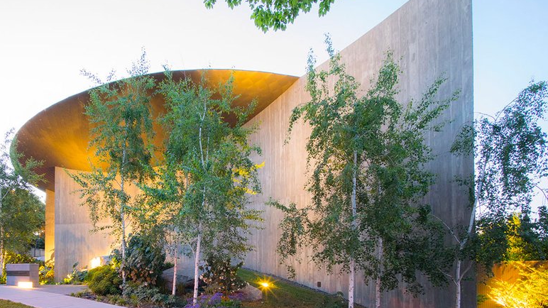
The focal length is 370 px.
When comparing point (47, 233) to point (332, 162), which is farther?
point (47, 233)

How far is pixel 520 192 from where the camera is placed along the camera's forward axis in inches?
278

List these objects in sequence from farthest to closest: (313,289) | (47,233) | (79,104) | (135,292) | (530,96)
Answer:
1. (47,233)
2. (79,104)
3. (313,289)
4. (135,292)
5. (530,96)

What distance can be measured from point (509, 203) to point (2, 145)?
16.7 meters

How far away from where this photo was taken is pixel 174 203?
9193 millimetres

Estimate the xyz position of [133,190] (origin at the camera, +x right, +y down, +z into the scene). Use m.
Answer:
(-7.49, 1.97, 20.16)

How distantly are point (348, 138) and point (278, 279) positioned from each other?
8.25 meters

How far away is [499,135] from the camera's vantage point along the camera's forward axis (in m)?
7.39

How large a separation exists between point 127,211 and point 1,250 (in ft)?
25.1

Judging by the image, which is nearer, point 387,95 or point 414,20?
point 387,95

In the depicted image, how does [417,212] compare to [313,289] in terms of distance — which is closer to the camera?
[417,212]

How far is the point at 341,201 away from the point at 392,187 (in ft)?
3.64

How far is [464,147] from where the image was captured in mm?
7729

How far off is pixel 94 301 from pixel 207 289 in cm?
282

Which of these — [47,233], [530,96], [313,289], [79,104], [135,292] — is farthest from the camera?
[47,233]

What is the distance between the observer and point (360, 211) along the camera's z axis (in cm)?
748

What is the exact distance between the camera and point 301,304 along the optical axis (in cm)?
1022

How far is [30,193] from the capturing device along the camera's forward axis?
49.8 ft

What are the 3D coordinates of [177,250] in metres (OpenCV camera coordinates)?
(-2.99, 3.03, 11.65)

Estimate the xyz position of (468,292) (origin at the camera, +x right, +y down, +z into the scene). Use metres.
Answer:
(4.39, 3.14, 8.28)

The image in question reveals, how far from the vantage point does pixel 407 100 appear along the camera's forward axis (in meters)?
10.1

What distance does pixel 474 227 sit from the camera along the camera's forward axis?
753cm

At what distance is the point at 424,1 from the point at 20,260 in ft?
67.2
